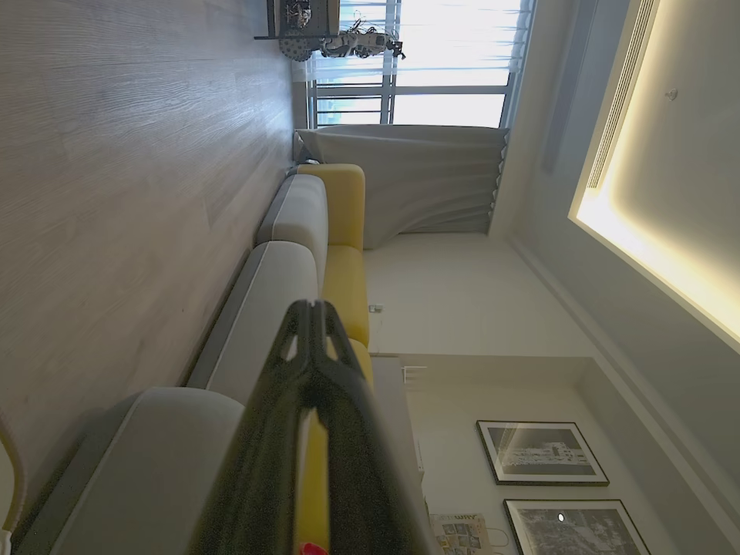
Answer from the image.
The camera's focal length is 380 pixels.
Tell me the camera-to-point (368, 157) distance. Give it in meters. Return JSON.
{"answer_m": 3.54}
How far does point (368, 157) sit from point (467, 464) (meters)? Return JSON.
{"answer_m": 2.60}
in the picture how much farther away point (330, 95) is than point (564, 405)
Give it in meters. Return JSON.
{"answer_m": 0.86}
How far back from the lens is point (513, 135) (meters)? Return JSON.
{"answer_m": 3.87}
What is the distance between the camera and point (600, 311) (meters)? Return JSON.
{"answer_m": 3.08}
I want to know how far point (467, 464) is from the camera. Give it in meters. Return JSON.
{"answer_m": 2.25}
